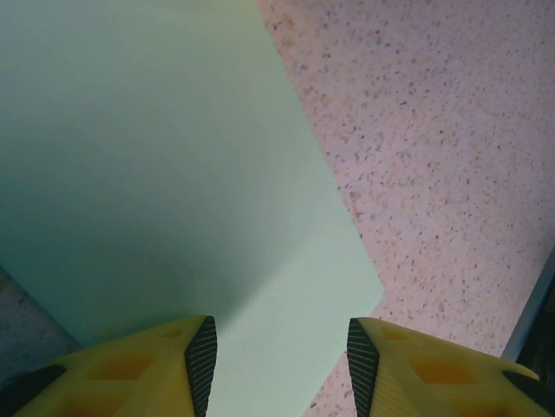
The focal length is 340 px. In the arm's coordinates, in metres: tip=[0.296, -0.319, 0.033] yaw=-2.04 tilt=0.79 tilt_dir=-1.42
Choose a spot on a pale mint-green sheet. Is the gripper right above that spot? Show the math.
Pale mint-green sheet: at (168, 193)
Where the gripper would land: (241, 311)
Gap right in the image ≈ -0.024 m
Gap up in the image ≈ 0.038 m
Image right, in the arm's axes = (cos(yaw), sin(yaw)) = (cos(-2.04), sin(-2.04)) = (-0.452, -0.892)
Image up, in the arm's axes = (-sin(yaw), cos(yaw)) = (0.892, -0.452)
Move = gap right × image right + gap up × image up = -0.024 × (-0.452, -0.892) + 0.038 × (0.892, -0.452) = (0.045, 0.004) m
Target = tip + move = (0.296, -0.319) + (0.045, 0.004) = (0.341, -0.315) m
Length of the move = √(0.045² + 0.004²) = 0.045 m
Lined up (within 0.02 m)? 0.045 ≥ 0.02, so no
